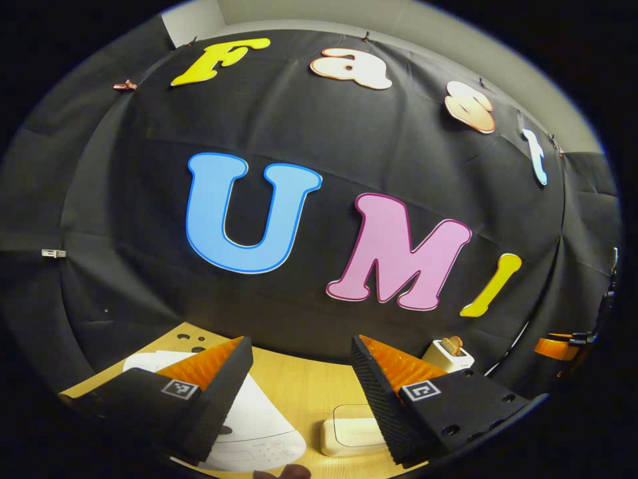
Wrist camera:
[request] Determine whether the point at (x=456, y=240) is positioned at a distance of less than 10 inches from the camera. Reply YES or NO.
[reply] NO
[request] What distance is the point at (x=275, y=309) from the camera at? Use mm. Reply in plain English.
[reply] The point at (x=275, y=309) is at a depth of 549 millimetres.
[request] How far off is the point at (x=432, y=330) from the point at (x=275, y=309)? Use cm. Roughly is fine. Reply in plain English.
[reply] A straight line from the point at (x=275, y=309) to the point at (x=432, y=330) would be 52 centimetres long.
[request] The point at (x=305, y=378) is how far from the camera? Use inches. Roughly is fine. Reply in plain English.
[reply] The point at (x=305, y=378) is at a depth of 21 inches.
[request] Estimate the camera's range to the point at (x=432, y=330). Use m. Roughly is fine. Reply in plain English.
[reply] From the viewpoint of this photo, the point at (x=432, y=330) is 0.58 metres away.
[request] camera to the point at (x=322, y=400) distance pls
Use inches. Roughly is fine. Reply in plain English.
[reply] Looking through the camera, the point at (x=322, y=400) is about 17 inches away.
